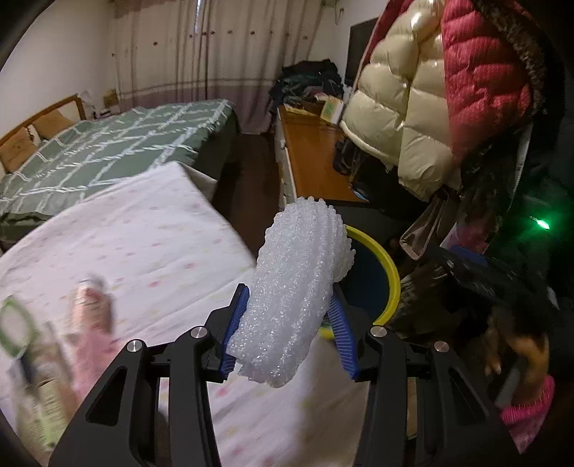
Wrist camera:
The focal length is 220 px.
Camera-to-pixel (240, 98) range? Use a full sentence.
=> The camera is separated from pixel (240, 98) by 2.402 metres.
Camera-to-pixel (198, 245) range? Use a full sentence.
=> The camera is separated from pixel (198, 245) by 0.278 metres.
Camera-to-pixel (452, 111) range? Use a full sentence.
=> The camera is separated from pixel (452, 111) by 0.238 metres.
